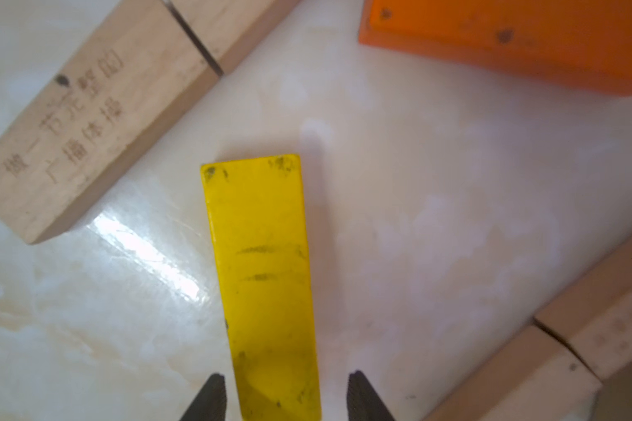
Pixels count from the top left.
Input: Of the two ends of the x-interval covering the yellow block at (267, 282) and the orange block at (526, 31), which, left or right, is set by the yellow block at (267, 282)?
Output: Left
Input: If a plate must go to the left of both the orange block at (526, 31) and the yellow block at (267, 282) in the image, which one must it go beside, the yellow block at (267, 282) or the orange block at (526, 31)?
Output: The yellow block
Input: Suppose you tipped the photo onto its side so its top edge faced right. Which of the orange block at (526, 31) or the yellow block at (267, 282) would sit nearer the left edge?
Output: The yellow block
